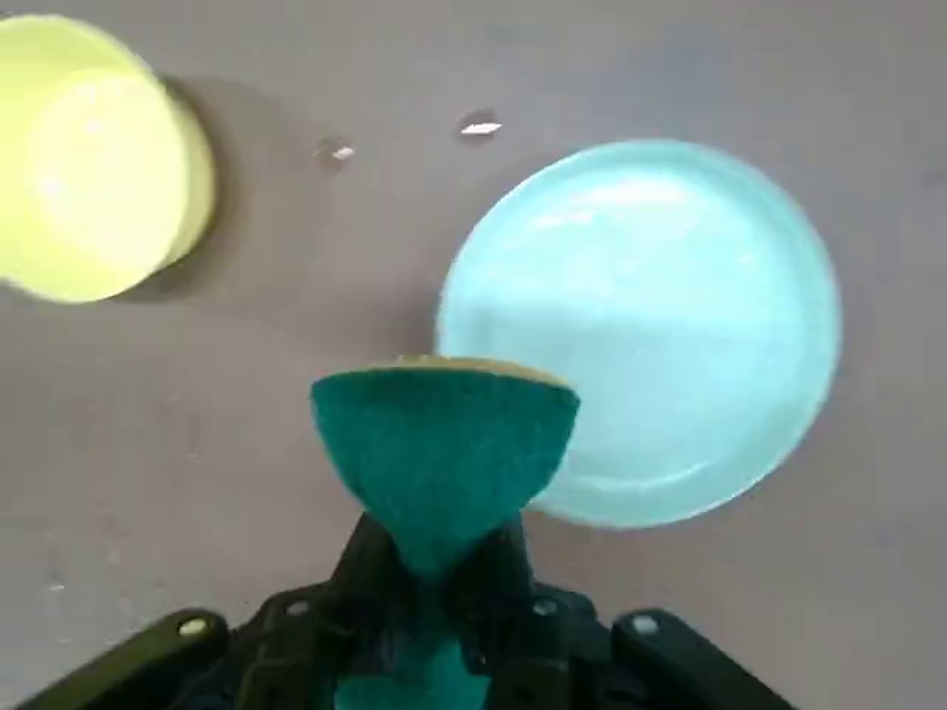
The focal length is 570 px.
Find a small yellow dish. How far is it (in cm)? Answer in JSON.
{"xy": [88, 154], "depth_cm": 28.6}
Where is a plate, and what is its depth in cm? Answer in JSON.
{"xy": [666, 326], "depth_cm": 28.2}
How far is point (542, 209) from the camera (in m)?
0.27
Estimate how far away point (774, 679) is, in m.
0.32
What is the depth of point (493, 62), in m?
0.27
